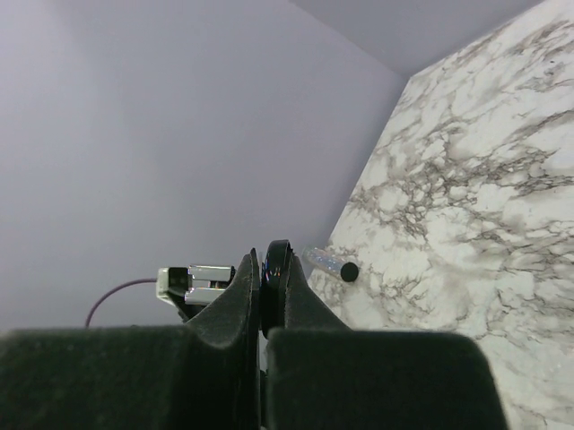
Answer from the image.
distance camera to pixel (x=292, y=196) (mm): 884
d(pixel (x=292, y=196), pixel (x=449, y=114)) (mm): 400
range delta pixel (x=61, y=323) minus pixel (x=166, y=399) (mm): 745
